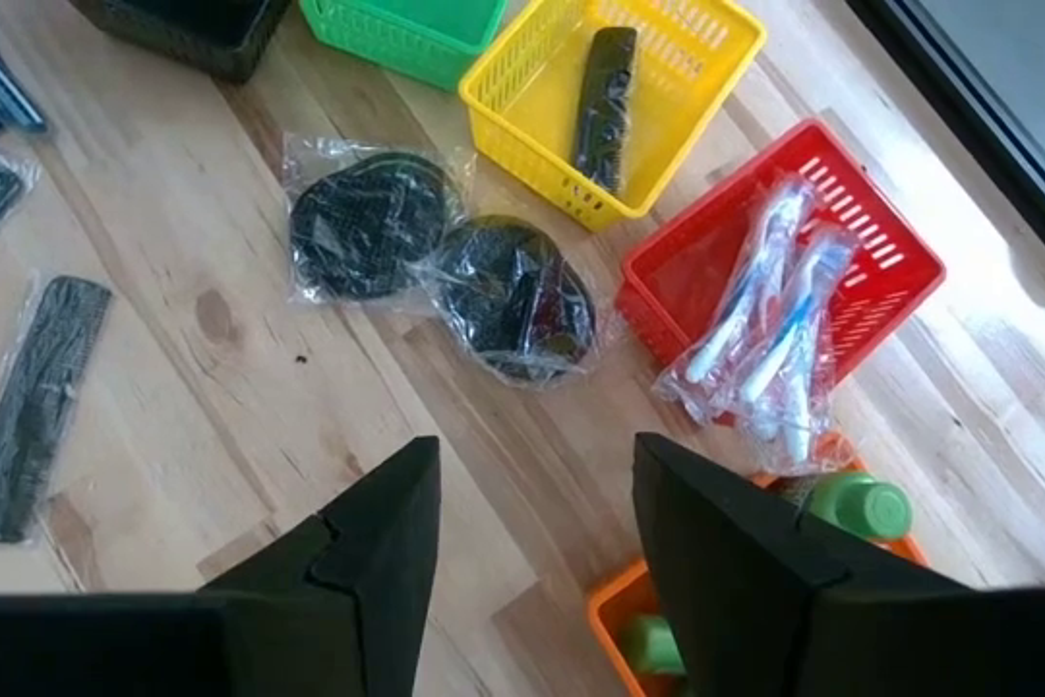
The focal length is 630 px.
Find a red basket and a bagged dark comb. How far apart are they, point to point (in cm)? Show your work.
Red basket: at (678, 268), depth ≈ 36.6 cm
Bagged dark comb: at (29, 424), depth ≈ 29.4 cm
Difference across the image ≈ 33.8 cm
Depth difference = 36.6 - 29.4 = 7.2 cm
Straight-line distance = √(difference across the image² + depth difference²) = √(33.8² + 7.2²) = 34.6 cm
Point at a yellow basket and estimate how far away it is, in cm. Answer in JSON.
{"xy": [699, 39], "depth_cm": 37.4}
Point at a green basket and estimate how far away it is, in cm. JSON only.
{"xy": [424, 37], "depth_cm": 32.0}
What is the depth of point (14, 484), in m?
0.29
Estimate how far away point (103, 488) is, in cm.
29.4
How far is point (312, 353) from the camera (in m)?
0.33
